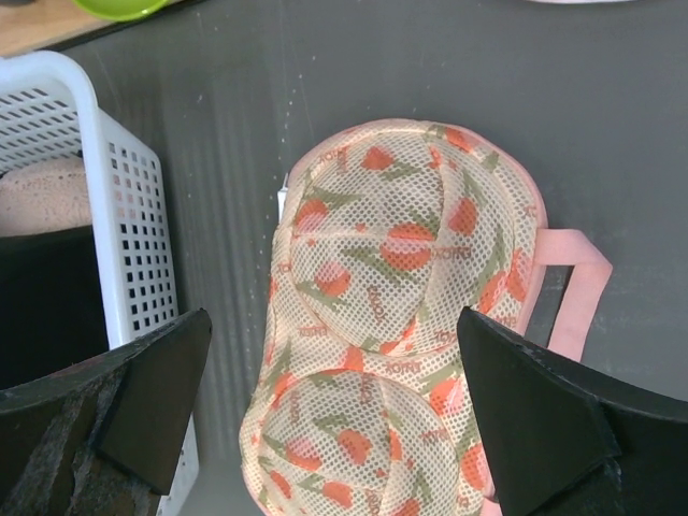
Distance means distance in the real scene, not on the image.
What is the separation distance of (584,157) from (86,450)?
28.8cm

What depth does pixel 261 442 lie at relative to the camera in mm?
299

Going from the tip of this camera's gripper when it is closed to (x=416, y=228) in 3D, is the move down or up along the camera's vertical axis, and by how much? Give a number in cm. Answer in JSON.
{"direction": "up", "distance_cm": 3.9}

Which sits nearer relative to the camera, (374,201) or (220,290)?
(374,201)

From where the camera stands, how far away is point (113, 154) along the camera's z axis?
0.260m

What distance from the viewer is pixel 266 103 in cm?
31.8

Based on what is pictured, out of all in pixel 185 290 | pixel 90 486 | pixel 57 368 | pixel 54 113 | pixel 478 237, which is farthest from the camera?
pixel 185 290

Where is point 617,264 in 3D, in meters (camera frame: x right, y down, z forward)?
(0.170, 0.002, 0.259)

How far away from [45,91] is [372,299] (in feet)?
0.797

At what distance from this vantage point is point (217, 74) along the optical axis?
0.329 metres

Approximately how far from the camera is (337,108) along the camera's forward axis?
0.304 m

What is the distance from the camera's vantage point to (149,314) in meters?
0.286

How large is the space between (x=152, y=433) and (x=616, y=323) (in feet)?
0.883

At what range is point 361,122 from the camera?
299mm

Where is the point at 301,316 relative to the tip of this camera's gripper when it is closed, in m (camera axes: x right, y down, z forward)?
(-0.025, 0.017, 0.138)

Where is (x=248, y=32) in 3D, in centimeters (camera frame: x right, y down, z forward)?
(-7.3, -17.5, 32.0)

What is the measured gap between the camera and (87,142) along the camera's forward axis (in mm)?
236

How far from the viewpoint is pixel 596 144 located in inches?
10.20

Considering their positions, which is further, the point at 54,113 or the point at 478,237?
the point at 54,113

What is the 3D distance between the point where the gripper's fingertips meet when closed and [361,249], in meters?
0.111

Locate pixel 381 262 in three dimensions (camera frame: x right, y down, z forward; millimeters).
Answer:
(22, 1, 252)

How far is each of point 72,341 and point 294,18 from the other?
0.273 m

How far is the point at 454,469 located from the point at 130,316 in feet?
0.725

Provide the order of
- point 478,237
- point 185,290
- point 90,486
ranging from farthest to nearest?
point 185,290, point 478,237, point 90,486

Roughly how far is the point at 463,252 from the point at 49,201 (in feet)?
0.904

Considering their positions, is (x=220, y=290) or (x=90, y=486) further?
(x=220, y=290)

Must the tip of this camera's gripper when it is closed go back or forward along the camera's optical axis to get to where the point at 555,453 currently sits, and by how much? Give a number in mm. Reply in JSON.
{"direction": "back", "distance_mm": 64}
